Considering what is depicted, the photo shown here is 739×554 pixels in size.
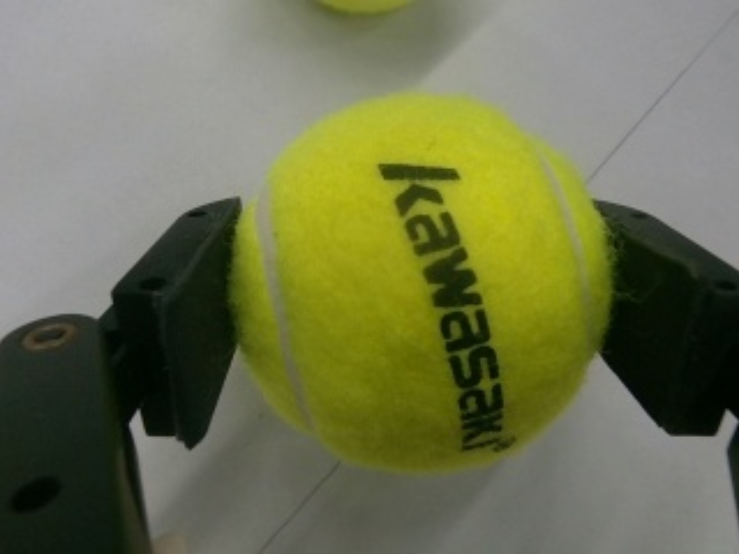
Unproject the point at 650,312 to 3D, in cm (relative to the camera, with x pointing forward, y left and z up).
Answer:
(8.7, -4.9, -0.6)

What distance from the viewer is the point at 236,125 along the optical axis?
0.14 metres

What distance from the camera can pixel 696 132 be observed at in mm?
170

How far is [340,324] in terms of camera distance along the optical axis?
7.7 cm

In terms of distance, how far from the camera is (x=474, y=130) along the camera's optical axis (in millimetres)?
84

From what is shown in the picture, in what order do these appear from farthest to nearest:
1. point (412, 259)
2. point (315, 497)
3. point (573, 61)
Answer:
point (573, 61), point (315, 497), point (412, 259)

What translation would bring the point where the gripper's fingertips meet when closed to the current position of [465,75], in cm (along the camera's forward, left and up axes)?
(5.5, -2.5, 6.1)

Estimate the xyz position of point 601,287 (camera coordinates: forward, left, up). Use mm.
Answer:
(87, -41, -2)

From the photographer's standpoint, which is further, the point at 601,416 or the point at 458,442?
the point at 601,416

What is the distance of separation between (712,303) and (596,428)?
70 millimetres

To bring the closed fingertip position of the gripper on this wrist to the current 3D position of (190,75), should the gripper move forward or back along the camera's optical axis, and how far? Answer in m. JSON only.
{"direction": "forward", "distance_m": 0.040}

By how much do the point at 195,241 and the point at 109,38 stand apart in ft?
0.32

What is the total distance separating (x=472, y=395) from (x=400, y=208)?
31 mm

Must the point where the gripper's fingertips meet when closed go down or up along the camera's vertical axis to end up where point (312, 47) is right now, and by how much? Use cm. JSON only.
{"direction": "up", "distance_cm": 6.8}

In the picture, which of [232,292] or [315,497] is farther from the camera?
[315,497]

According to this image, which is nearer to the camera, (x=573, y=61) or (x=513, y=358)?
(x=513, y=358)

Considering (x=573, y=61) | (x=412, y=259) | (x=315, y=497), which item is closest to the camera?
(x=412, y=259)

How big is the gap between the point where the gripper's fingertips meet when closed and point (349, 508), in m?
0.06

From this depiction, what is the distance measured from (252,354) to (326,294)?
22mm

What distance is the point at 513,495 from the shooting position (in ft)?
0.41

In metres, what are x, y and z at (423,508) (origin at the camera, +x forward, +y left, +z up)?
(0.120, -0.013, -0.056)

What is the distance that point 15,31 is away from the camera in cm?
14.4

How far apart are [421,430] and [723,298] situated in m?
0.05

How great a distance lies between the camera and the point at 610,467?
130mm

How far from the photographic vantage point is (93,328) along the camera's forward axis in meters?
0.07

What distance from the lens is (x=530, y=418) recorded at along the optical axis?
0.08 m

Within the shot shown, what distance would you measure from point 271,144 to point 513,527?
120 mm
